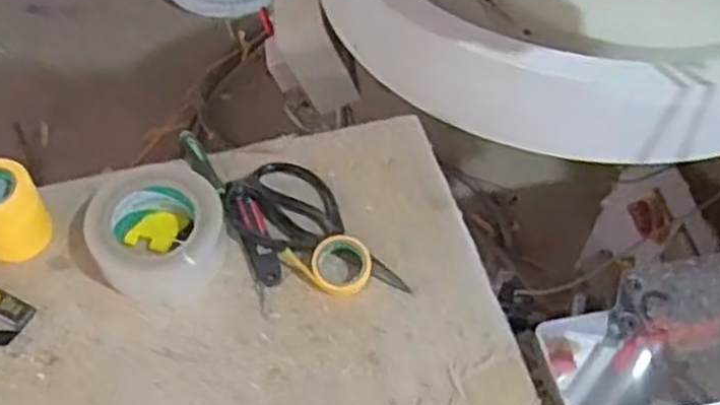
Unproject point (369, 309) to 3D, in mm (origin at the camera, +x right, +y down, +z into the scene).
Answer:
(8, 96, 697)

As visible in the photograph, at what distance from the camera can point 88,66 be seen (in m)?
2.183

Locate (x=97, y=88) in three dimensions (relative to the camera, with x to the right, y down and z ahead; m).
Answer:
(-0.690, -0.290, 2.134)

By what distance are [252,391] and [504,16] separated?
0.523 m

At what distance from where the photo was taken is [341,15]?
3.046 ft

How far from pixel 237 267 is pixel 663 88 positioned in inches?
16.68

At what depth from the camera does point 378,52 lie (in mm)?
876

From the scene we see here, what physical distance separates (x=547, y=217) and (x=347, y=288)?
1.285 meters

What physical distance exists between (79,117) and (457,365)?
5.484 ft

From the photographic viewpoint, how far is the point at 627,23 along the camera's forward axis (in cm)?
89.9

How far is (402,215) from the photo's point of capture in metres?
0.769

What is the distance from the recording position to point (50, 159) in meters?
2.018

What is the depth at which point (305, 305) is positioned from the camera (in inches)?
27.54

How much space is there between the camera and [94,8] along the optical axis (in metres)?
2.300

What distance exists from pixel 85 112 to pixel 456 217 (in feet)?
5.174

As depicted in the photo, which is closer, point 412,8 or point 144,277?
point 144,277

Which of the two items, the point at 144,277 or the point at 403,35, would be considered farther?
the point at 403,35

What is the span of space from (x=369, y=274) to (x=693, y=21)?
46.6 cm

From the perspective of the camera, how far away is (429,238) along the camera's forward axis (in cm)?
74.7

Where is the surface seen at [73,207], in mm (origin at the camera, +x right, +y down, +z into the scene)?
(-275, 7, 760)
